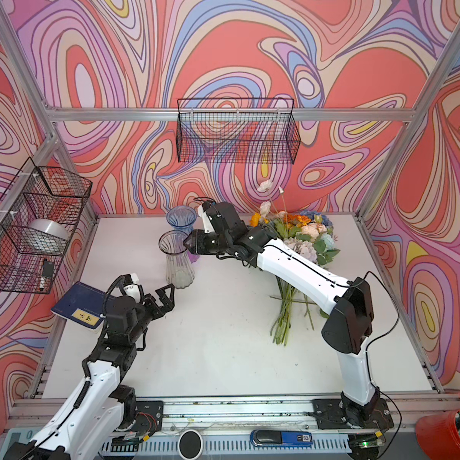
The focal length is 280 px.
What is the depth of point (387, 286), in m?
1.071
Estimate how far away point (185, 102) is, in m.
0.927
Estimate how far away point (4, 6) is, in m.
0.717
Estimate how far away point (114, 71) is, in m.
0.849
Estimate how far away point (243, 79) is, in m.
0.883
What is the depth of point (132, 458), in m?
0.686
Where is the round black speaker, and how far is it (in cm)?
(190, 443), 66.3 cm
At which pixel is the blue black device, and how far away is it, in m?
(261, 438), 0.665 m
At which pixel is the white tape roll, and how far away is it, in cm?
(48, 236), 71.2 cm
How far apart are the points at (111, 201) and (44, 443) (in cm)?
95.4
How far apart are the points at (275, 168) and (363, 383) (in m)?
0.794
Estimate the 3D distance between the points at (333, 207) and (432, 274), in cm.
49.9
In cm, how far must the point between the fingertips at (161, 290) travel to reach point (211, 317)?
20.8
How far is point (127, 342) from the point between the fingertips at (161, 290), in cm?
22.2
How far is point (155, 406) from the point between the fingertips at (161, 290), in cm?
30.7
